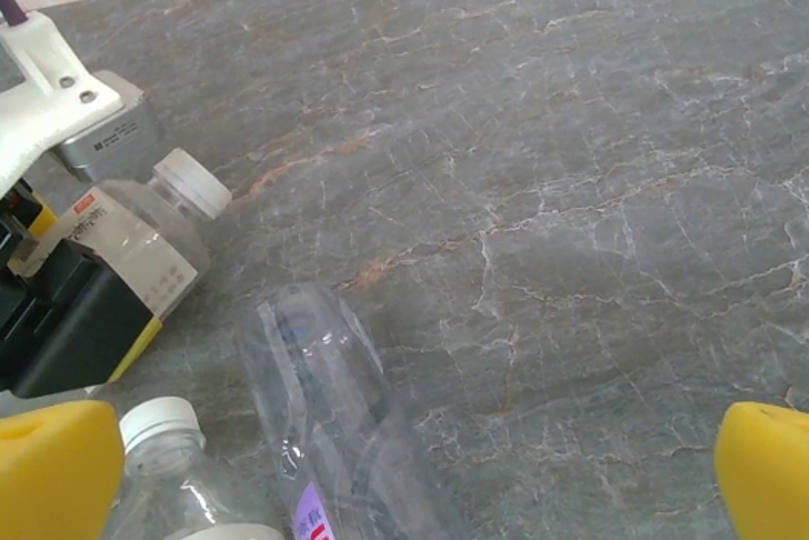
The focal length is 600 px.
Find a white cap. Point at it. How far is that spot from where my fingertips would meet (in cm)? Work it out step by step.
Where the fingertips would meet: pixel (419, 430), depth ≈ 9.3 cm
White cap: pixel (180, 170), depth ≈ 29.8 cm
Forward = object depth − fingertip depth = 29.8 − 9.3 = 20.5 cm
Right of the fingertips ≈ -11.8 cm
Down from the fingertips ≈ -5.2 cm
Straight-line distance = √(forward² + right² + down²) = √(20.5² + (-11.8)² + (-5.2)²) = 24.2 cm
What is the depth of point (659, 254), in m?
0.276
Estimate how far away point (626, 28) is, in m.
0.373
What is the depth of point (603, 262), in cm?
28.1
